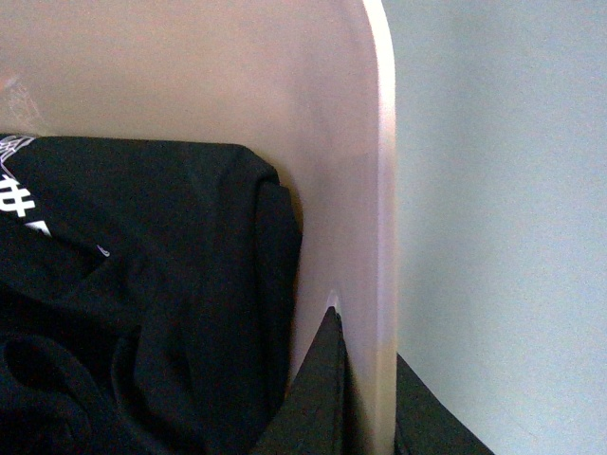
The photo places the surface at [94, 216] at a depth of 22.3 cm.
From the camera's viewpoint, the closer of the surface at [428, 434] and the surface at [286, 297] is the surface at [428, 434].
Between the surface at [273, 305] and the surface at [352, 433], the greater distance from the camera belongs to the surface at [273, 305].
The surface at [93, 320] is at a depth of 22.0 cm.
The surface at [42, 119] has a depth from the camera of 21.7 cm.
